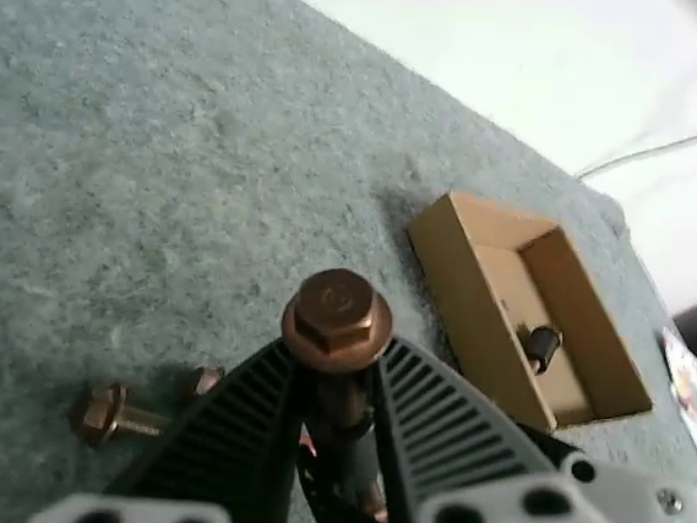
Question: Say how much deeper pixel [325, 87] sits than pixel [301, 154]. I need it in mm. Format: JSON
Answer: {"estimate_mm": 58}

Question: Camera distance of pixel [647, 379]? I need it in mm. Format: JSON
Answer: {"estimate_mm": 489}

Question: Depth check: is pixel [139, 98] in front of pixel [270, 58] from the camera's point of view? Format: JSON
Answer: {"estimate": true}

Question: Distance between pixel [139, 98] and pixel [693, 455] please
I need it in mm. Format: JSON
Answer: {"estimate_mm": 505}

Question: Depth estimate for pixel [693, 455], please. I need it in mm. Format: JSON
Answer: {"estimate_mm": 468}

Question: Depth estimate for pixel [690, 173], please. I need it in mm. Format: JSON
Answer: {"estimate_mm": 741}

